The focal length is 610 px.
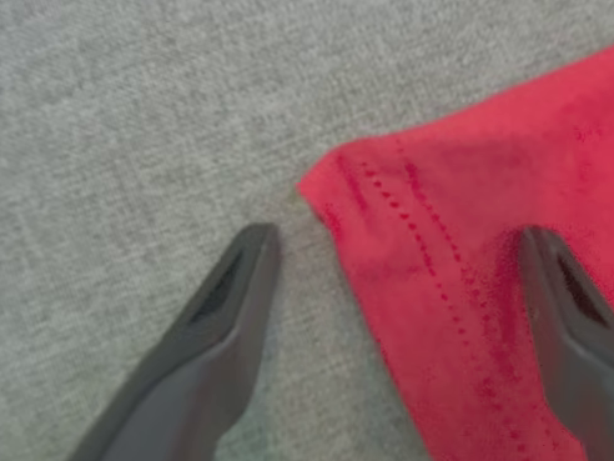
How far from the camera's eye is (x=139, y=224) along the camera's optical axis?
0.106m

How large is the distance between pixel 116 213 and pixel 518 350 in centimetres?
7.1

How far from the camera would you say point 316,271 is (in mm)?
103

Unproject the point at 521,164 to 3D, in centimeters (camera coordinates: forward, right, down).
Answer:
(10.0, 3.6, -1.1)

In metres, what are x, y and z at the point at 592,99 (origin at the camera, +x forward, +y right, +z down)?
(0.101, 0.050, -0.023)

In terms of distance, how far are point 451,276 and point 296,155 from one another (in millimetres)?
33

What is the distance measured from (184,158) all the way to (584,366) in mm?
71

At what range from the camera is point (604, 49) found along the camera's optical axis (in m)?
0.103

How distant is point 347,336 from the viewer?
0.102m

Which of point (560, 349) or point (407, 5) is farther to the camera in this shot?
point (407, 5)

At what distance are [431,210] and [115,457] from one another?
2.32 inches

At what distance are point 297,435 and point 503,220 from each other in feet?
0.160

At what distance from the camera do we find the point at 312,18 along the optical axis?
0.108m

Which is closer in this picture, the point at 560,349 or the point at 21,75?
the point at 560,349

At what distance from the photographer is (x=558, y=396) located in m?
0.083

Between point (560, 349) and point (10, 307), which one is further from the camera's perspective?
point (10, 307)

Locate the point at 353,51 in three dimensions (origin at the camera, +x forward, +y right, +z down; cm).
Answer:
(10.7, 0.8, -3.2)

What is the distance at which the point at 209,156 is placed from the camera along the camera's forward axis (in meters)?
0.106

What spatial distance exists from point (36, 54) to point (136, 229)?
3.6cm

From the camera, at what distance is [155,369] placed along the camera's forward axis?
0.254 feet

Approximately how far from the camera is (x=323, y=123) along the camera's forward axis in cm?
10.6
